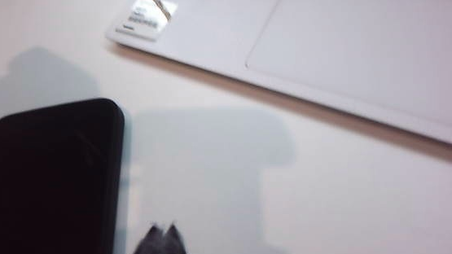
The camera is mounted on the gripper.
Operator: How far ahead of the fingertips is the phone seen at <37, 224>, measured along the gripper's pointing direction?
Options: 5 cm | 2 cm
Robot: 5 cm
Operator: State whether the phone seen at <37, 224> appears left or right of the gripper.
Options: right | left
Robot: left
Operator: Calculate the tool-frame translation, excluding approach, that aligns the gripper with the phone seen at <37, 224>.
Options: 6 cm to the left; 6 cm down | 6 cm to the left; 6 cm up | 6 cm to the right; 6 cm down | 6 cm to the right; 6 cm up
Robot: 6 cm to the left; 6 cm down
